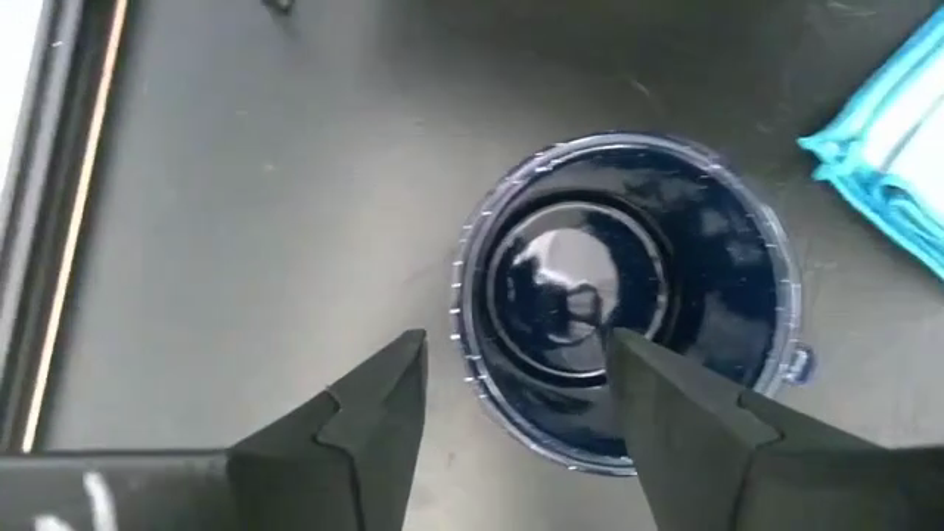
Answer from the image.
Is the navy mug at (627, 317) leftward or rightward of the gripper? To reach the navy mug at (627, 317), the hand has to go right.
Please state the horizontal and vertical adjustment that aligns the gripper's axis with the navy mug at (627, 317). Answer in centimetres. The in-plane displacement from the gripper axis to the navy mug at (627, 317) amounts to 5.6 cm right and 3.5 cm down.
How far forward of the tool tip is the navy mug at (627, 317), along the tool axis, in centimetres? Depth-wise, along the approach, the navy mug at (627, 317) lies in front of the fingers by 9.3 cm.
